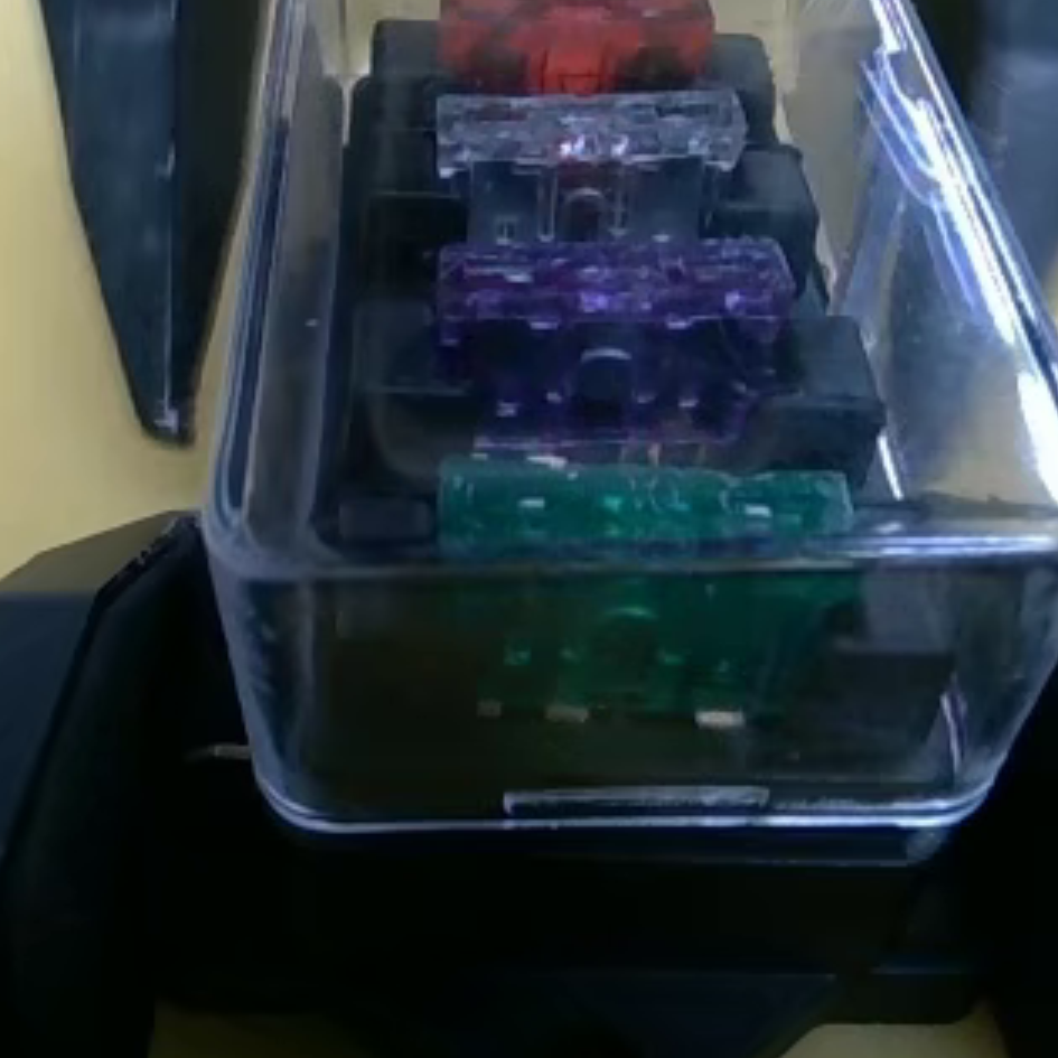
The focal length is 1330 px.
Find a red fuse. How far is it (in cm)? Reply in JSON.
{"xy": [508, 38], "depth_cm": 9.4}
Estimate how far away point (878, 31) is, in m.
0.08
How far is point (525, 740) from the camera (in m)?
0.06
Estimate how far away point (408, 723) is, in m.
0.06
